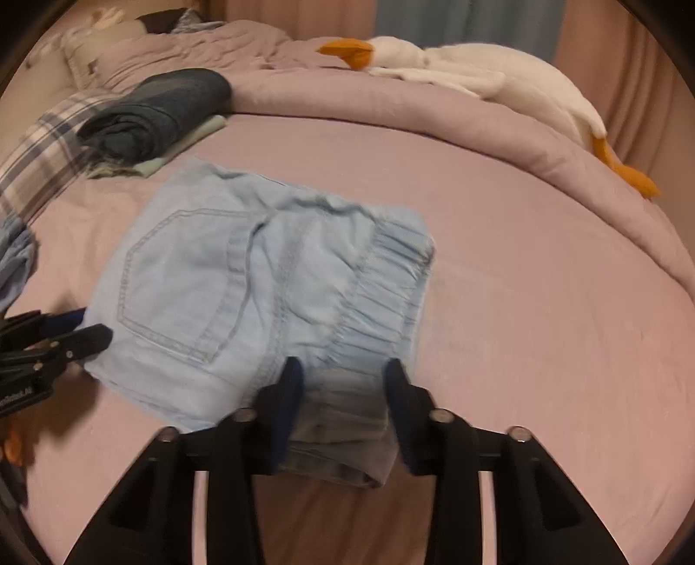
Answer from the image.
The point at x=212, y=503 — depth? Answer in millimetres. 42 mm
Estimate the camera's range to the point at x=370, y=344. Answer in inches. 5.5 in
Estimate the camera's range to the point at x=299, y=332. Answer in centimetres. 14.4 cm
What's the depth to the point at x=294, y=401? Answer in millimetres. 92 mm
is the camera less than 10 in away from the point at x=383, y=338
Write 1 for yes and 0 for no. 1
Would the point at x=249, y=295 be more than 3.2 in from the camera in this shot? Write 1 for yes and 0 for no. 1
